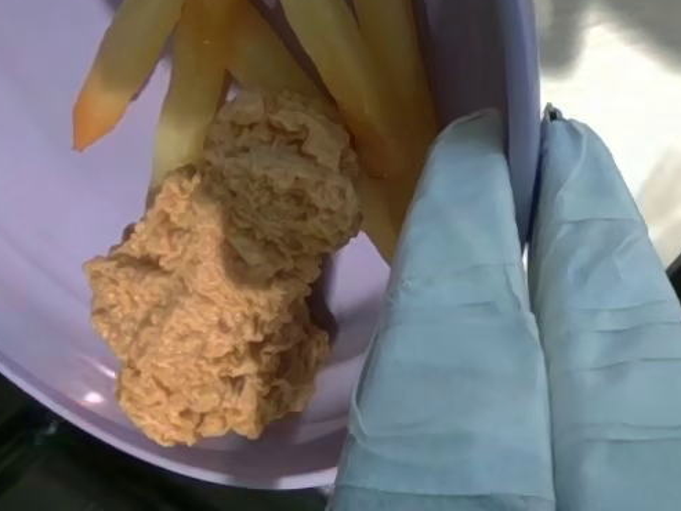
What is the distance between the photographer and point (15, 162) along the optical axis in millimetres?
228

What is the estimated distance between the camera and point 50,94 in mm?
222

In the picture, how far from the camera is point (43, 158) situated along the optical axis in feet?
0.74

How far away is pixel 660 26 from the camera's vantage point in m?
0.25

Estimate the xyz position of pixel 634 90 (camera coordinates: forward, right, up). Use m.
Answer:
(0.267, 0.091, 0.051)

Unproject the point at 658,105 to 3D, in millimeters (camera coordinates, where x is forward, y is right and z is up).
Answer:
(267, 98, 46)

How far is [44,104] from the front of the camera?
22.3 centimetres

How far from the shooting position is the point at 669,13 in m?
0.25

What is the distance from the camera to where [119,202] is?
0.727 ft

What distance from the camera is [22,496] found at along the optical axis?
405 mm

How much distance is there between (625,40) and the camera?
0.26 m
